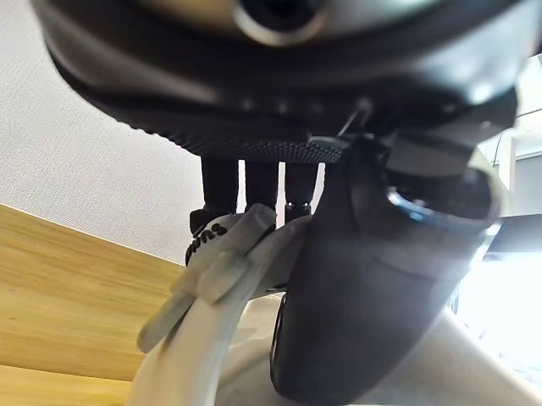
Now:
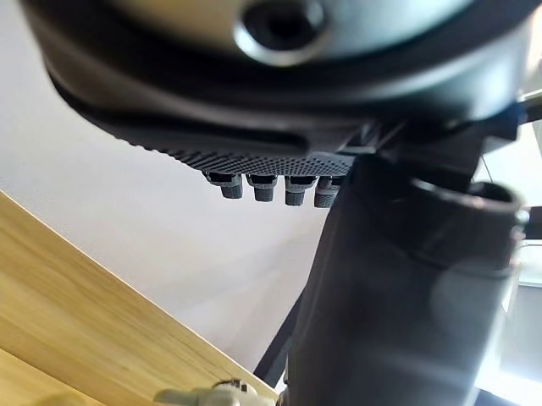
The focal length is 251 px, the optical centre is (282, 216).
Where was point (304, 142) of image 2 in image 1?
on the gripper
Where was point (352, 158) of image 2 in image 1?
on the gripper
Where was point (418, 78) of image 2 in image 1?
moved
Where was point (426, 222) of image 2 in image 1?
moved
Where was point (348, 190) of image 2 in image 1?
on the gripper
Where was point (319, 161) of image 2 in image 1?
on the gripper
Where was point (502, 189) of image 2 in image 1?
on the gripper
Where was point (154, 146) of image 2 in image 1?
on the gripper
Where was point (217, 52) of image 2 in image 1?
on the gripper
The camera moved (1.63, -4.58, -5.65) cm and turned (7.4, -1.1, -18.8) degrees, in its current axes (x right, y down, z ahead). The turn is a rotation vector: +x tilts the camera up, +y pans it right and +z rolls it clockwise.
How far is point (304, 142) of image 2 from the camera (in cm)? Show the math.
In image 1: it moves with the camera, so can't triangulate
Estimated depth ≈ 5.8 cm
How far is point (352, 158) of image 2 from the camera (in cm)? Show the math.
In image 1: it moves with the camera, so can't triangulate
Estimated depth ≈ 6.3 cm
